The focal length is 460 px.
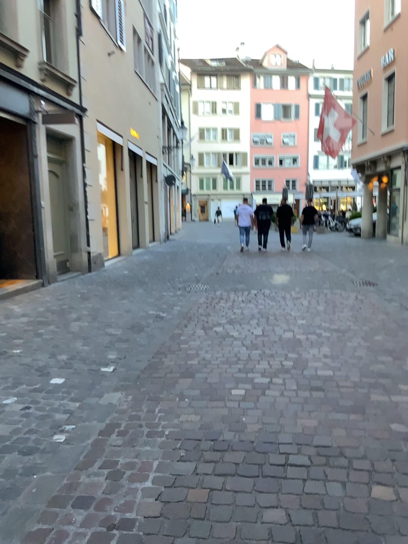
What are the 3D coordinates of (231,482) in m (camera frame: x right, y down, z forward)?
(0.13, 0.99, 2.09)

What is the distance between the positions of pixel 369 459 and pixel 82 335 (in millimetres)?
3224

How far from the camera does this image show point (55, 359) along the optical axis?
4000 mm

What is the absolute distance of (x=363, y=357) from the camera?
3.84 metres

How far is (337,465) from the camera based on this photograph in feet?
7.25

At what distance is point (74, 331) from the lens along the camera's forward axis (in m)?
4.86

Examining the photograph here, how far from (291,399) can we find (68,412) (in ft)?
4.80

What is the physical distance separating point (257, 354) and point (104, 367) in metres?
1.32

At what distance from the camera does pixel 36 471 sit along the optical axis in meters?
2.28

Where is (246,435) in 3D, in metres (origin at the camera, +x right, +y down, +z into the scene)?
(0.24, 0.94, 2.54)

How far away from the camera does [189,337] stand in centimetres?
465

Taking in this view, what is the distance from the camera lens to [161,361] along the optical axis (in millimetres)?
3953

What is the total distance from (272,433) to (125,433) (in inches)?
33.1

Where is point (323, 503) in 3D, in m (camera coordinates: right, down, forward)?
(0.51, 1.01, 1.93)

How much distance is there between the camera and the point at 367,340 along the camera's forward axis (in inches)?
171

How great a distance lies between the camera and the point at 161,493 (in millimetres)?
2041

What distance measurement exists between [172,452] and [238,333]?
7.92 feet
